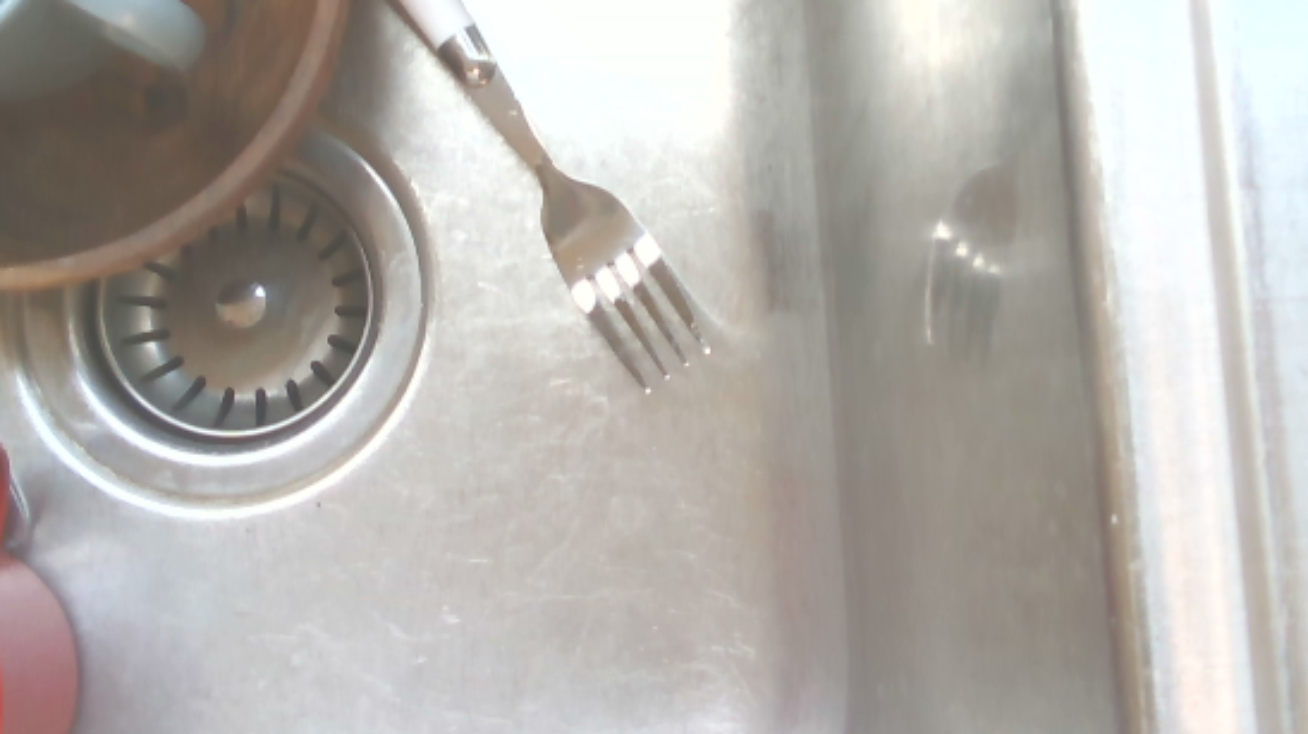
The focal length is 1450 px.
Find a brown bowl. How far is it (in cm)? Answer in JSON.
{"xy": [68, 185], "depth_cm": 40.5}
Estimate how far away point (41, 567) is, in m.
0.404
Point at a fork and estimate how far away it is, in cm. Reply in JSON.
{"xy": [615, 268], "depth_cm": 40.6}
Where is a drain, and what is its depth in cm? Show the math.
Pixel: (233, 338)
Edges: (128, 394), (363, 258)
Size in pixels = √((363 − 128)² + (394 − 258)²) = 272 px
Actual size ≈ 7.7 cm
Depth = focal length × actual size ÷ size in pixels = 1450 × 7.7 ÷ 272 = 41.0 cm
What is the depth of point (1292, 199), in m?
0.221
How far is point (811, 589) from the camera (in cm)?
39.7
